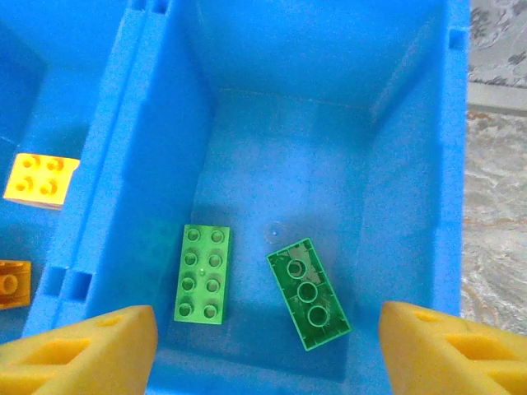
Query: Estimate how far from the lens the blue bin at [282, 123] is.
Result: Roughly 10.1 inches.
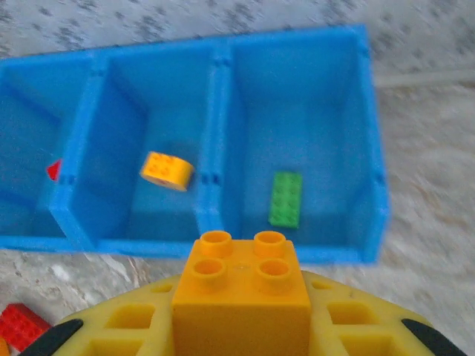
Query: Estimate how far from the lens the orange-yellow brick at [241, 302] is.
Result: Roughly 2.5 inches.
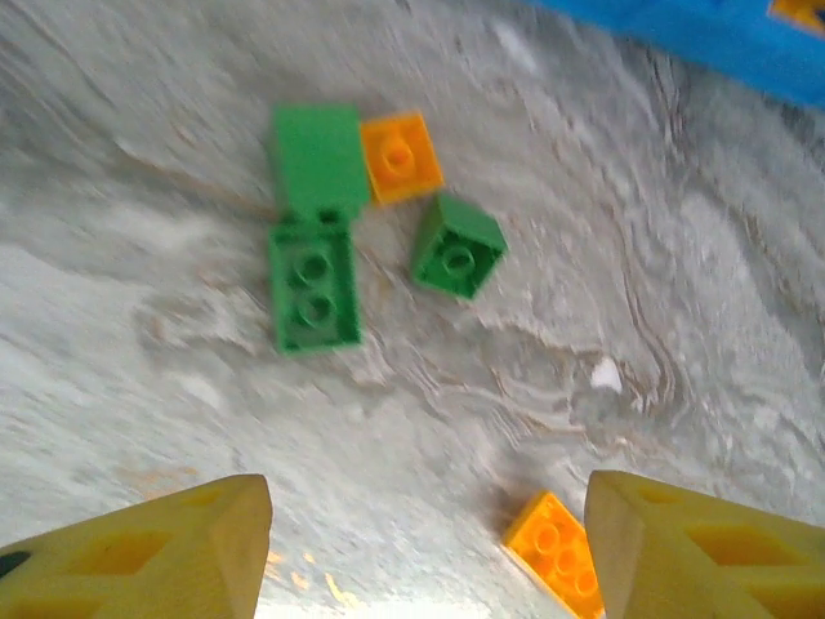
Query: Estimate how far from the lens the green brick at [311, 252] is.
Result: Roughly 7.6 inches.
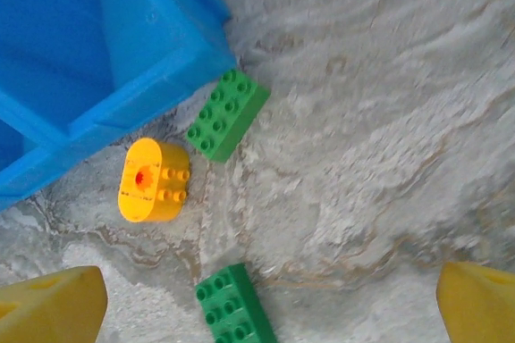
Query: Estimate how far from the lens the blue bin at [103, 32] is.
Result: Roughly 13.9 inches.
